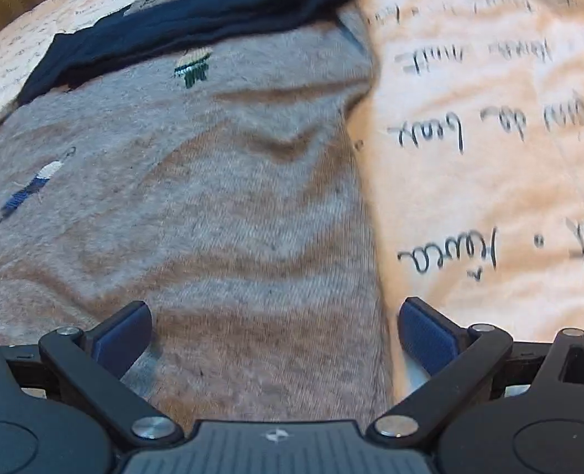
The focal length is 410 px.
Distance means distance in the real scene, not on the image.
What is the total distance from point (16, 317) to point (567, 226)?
275 mm

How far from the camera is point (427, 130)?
190 mm

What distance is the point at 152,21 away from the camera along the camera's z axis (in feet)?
1.189

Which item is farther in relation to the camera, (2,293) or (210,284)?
(2,293)

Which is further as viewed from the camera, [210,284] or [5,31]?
[5,31]

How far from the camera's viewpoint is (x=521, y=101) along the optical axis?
0.597 feet

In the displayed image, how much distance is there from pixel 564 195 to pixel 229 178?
0.531 ft

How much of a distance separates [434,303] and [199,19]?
31.6 cm

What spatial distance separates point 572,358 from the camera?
77mm

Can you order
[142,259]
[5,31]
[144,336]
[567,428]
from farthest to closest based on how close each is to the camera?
[5,31] → [142,259] → [144,336] → [567,428]

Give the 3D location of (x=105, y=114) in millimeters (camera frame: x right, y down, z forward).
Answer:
(-148, -96, 294)

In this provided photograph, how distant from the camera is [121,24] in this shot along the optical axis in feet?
1.269

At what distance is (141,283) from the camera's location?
0.181 meters

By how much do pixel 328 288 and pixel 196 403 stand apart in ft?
0.221

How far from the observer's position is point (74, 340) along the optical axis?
0.288 feet

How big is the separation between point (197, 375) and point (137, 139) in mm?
172

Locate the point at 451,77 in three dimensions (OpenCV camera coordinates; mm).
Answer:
(90, -88, 205)

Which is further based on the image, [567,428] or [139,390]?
[139,390]

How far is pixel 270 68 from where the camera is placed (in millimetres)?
259

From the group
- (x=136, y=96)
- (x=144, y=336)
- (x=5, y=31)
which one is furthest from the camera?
(x=5, y=31)

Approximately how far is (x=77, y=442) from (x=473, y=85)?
8.87 inches

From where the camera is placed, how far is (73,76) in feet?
1.182

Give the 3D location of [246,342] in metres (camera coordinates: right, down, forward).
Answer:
(-0.017, 0.040, 0.153)
